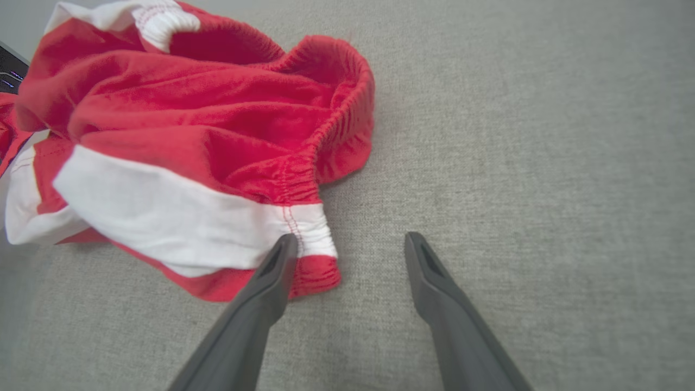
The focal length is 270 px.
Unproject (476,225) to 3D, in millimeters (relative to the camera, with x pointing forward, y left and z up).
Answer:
(93, -45, -11)

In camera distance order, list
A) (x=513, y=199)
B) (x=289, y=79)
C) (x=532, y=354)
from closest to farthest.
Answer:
(x=532, y=354), (x=513, y=199), (x=289, y=79)

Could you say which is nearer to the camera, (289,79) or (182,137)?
(182,137)

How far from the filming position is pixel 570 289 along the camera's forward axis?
2.99 inches

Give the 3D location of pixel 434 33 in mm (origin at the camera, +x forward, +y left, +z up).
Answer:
(149, -49, 90)

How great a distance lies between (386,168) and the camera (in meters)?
0.114

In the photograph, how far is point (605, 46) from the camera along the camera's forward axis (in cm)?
11.1

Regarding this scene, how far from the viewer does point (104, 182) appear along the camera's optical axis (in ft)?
0.272

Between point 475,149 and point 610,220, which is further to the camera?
point 475,149

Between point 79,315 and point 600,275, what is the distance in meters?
0.227

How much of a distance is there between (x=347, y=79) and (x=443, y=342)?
10.7 centimetres

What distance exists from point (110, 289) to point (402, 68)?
192 millimetres

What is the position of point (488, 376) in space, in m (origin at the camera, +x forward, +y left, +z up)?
(0.053, -0.029, -0.037)

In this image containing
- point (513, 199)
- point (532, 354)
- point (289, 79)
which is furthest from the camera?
point (289, 79)

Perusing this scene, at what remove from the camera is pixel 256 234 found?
92mm

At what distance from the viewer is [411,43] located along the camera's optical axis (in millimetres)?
151

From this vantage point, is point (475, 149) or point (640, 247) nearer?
point (640, 247)

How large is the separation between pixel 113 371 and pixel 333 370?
0.105 meters

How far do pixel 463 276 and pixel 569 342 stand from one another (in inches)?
1.23

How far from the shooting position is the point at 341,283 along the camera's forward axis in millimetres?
99

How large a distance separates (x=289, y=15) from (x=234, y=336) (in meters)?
0.242

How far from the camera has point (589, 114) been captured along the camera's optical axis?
0.325 ft

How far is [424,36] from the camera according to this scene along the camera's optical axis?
0.151m
